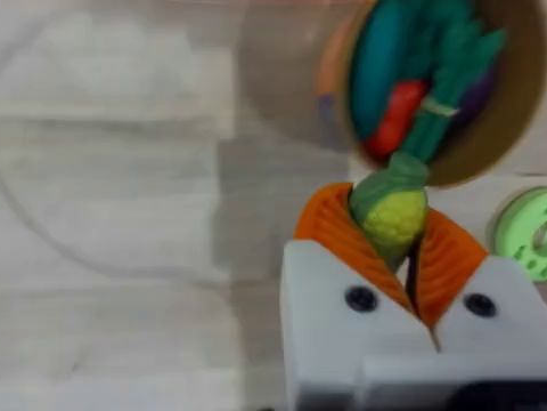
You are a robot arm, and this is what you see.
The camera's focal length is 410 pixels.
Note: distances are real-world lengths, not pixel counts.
The distance of the spot at [270, 110] from the spot at [62, 170] is about 6.9 in.
The distance of the spot at [100, 243] from the spot at [89, 96] is about 4.7 in.
The distance of the spot at [520, 239] from the spot at [271, 346] is about 10.1 in.
The spot at [271, 346] has a depth from the camera of 15.1 in.
